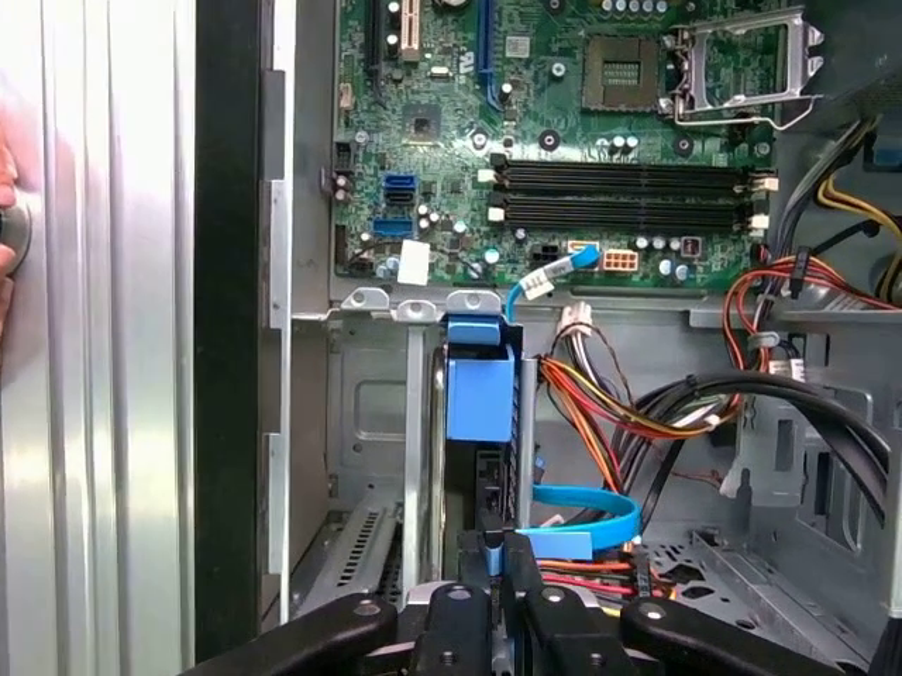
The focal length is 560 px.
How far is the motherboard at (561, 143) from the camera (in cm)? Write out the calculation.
Actual size ≈ 24.5 cm
Edge pixels: (336, 140), (773, 146)
Apparent size = √((773 - 336)² + (146 - 140)²) = 437 px
Distance = focal length × actual size / apparent size = 560 × 24.5 / 437 = 31.4 cm
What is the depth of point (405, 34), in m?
0.30
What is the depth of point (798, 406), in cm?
25.0
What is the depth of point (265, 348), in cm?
16.7
